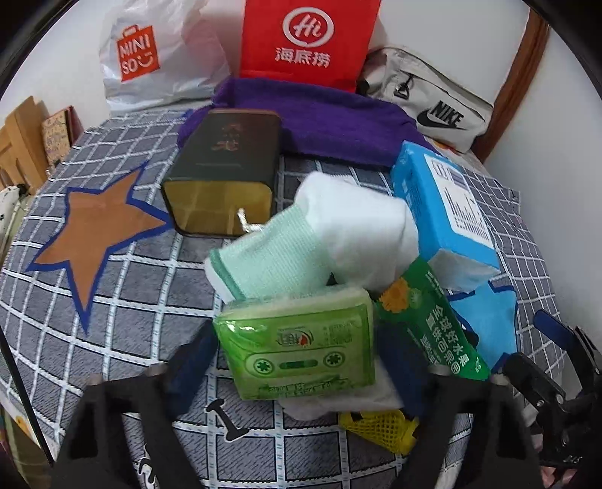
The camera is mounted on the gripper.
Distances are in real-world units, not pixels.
How far is the point at (209, 130) away from the point at (212, 140)? Answer in a sentence.
=> I'd say 2.0 cm.
is the point at (286, 172) more distant from the lens than the point at (199, 252)
True or false?
=> true
farther from camera: the point at (450, 124) or the point at (141, 104)? Tell me briefly.
=> The point at (450, 124), by depth.
Estimate the camera's range to the point at (209, 130). Answer in a sentence.
=> It's 16.1 cm away.
What is the distance between the camera and the point at (212, 140)? Answer in a sentence.
=> Its depth is about 15.2 cm.
How far away from the viewer does the point at (383, 297) sit? Answer in a sentence.
=> The camera is 12.3 cm from the point at (383, 297).
Find the real distance, not the image one, between the point at (450, 124) and the point at (199, 252). Tell me briefly.
=> Just about 54.0 cm.
